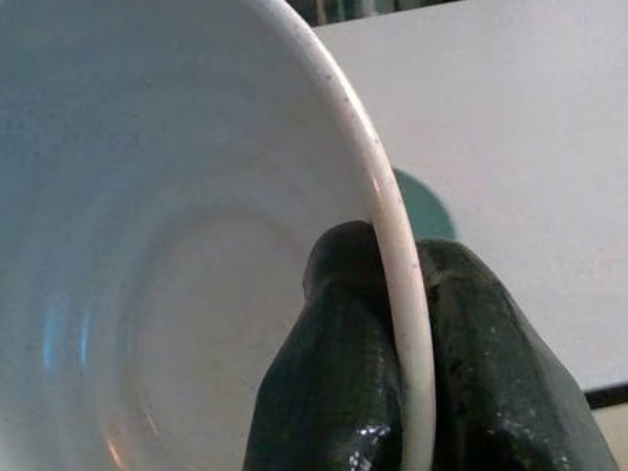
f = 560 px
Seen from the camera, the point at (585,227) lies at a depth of 0.309 metres.
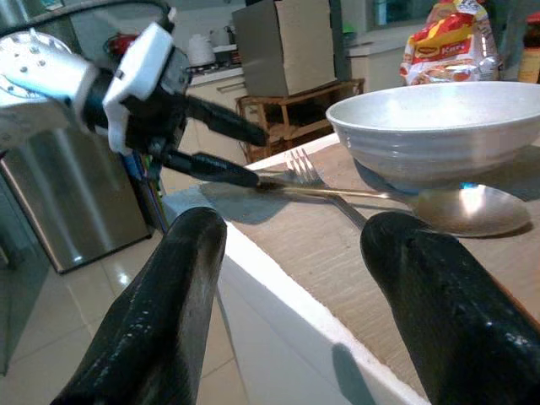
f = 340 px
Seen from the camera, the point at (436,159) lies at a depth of 0.205 metres.
